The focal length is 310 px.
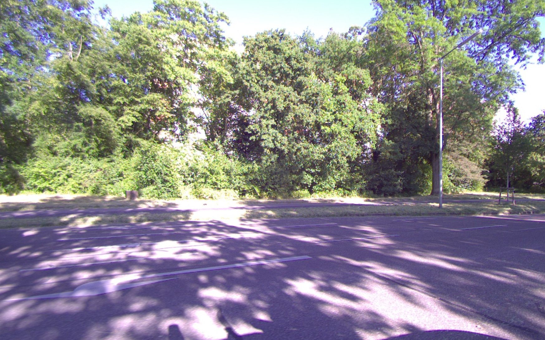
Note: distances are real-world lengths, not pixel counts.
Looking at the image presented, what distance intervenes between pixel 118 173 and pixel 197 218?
43.7 ft

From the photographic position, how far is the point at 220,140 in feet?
89.0

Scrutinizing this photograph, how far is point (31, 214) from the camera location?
1106 centimetres

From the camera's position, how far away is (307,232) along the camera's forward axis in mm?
8927

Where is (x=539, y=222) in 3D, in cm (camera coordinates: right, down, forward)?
(1018, 191, 1149)

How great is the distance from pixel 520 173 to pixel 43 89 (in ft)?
232

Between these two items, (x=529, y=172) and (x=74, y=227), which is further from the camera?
(x=529, y=172)

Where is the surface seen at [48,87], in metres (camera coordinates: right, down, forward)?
(-15.18, -5.40, 21.14)

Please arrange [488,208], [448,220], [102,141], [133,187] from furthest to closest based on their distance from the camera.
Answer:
1. [102,141]
2. [133,187]
3. [488,208]
4. [448,220]

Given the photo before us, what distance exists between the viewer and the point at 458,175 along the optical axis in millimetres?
35954

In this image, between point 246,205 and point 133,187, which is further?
point 133,187

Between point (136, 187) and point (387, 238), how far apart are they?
1667cm

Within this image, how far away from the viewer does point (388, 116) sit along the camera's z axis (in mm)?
26031

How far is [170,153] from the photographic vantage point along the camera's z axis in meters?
20.6

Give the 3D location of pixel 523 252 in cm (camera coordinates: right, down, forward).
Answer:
(522, 165, 626)

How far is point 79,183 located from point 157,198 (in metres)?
6.04

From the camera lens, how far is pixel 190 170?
834 inches

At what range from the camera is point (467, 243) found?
727 cm

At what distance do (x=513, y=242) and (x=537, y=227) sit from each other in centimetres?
370

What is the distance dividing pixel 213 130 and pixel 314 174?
37.1ft

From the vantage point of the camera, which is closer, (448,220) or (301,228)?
(301,228)

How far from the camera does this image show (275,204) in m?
16.6

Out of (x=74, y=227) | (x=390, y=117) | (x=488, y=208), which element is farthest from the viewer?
(x=390, y=117)
